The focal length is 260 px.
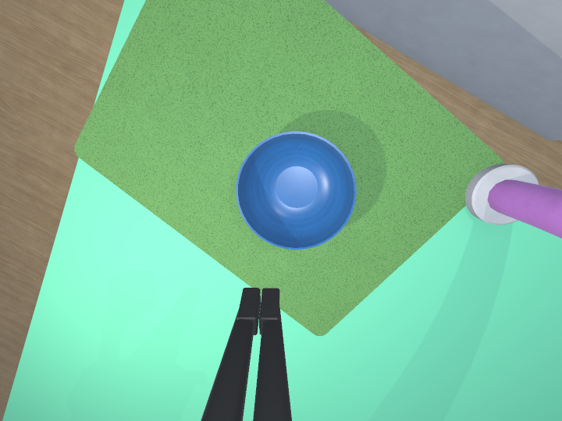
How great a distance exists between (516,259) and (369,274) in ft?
0.757

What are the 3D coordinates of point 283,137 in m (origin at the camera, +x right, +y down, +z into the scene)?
(0.004, -0.103, 0.363)

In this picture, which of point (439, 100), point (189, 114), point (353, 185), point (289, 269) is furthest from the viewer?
point (439, 100)

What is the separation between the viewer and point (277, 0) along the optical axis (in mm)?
357

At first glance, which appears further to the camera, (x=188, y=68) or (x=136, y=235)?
(x=136, y=235)

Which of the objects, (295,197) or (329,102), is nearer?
(329,102)

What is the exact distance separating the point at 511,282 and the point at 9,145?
1.905m

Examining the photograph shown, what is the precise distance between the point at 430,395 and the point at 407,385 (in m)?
0.049

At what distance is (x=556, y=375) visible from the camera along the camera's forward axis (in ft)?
1.513

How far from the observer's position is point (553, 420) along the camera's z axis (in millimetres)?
487

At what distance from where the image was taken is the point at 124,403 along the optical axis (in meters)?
0.600

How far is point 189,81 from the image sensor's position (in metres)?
0.397

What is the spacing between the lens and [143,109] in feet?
1.366

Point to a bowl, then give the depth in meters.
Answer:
(296, 190), 0.420 meters

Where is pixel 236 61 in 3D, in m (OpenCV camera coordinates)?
(-0.066, -0.222, 0.383)

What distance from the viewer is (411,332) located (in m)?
0.470

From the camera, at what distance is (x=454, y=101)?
97.4 centimetres

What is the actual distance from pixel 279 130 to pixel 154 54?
221mm
